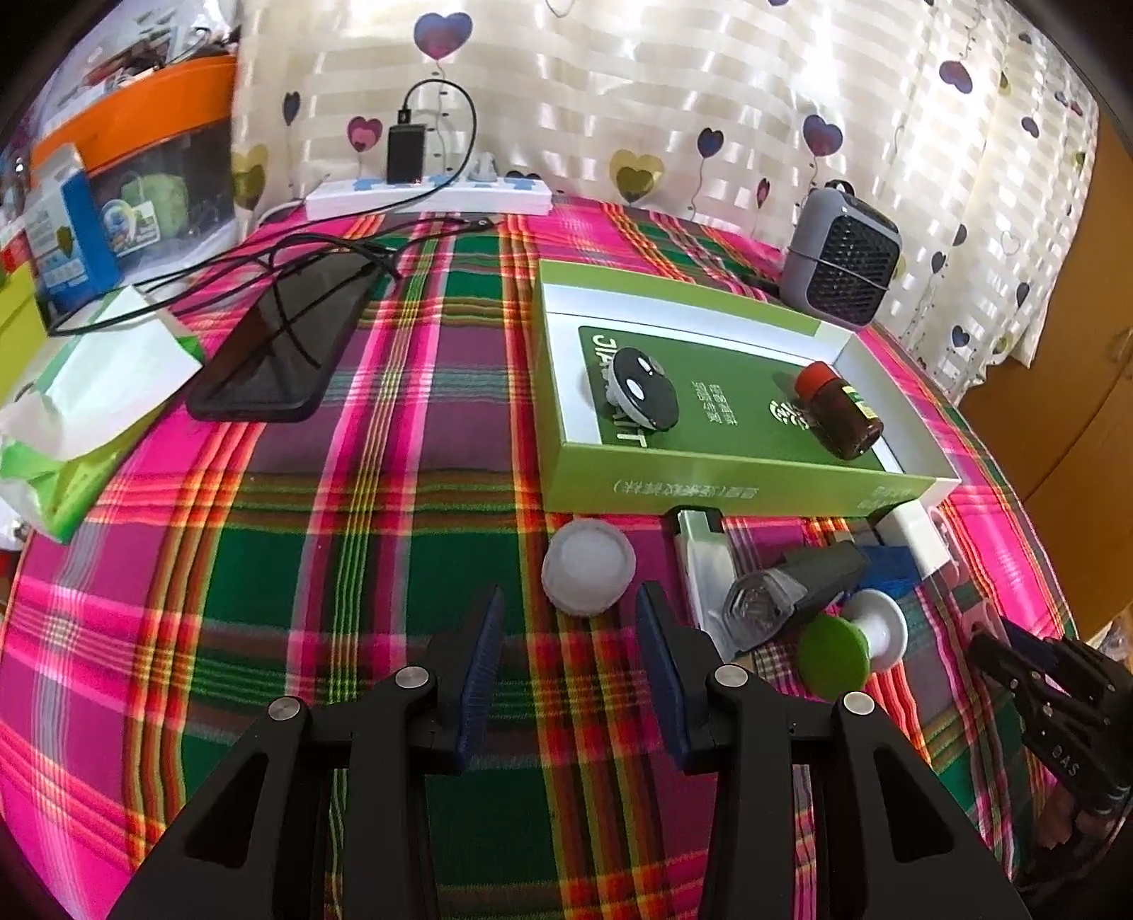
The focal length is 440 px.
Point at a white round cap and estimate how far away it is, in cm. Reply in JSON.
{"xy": [588, 563], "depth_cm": 12.7}
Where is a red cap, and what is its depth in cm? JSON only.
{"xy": [816, 375], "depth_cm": 21.6}
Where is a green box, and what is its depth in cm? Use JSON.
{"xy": [646, 474], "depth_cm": 14.3}
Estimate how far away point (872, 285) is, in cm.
30.6
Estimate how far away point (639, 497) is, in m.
0.152
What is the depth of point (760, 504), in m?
0.165
